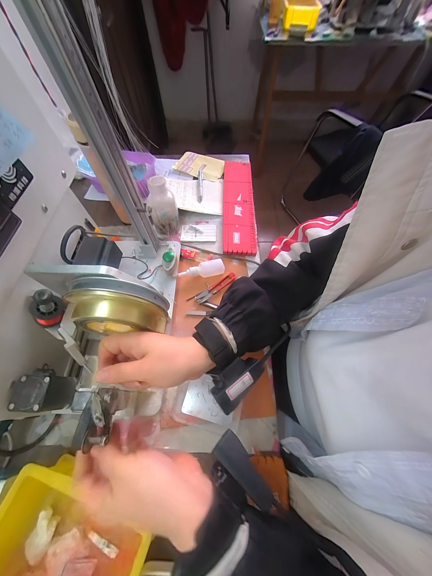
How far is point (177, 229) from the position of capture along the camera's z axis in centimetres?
51.0

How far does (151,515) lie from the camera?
16.8cm

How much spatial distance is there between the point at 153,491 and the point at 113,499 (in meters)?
0.034

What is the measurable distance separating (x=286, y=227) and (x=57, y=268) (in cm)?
139.9

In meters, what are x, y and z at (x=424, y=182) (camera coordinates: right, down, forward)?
(0.163, -0.082, 0.156)

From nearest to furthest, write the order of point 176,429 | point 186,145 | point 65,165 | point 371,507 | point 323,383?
point 371,507, point 323,383, point 65,165, point 176,429, point 186,145

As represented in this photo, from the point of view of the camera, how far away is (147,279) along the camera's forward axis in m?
0.415

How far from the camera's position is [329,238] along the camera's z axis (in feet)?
0.804

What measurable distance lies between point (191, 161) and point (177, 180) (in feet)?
0.315

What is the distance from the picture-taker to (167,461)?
0.651 feet

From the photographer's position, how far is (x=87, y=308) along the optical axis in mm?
215

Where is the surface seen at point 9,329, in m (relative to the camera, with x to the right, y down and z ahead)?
(-0.266, 0.054, 0.259)

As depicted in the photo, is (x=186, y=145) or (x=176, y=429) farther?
(x=186, y=145)

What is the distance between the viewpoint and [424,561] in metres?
0.131

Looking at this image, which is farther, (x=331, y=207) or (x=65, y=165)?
(x=331, y=207)

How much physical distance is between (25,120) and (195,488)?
1.407 ft

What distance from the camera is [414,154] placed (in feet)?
0.518

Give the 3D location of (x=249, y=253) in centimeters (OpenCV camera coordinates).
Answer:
(7.8, -8.0, 47.0)

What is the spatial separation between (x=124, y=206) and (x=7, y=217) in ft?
0.514

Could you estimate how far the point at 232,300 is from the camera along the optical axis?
0.880ft

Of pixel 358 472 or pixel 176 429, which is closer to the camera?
pixel 358 472

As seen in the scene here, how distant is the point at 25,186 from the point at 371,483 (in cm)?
44.8

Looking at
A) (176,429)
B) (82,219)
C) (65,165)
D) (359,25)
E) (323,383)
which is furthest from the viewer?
(359,25)
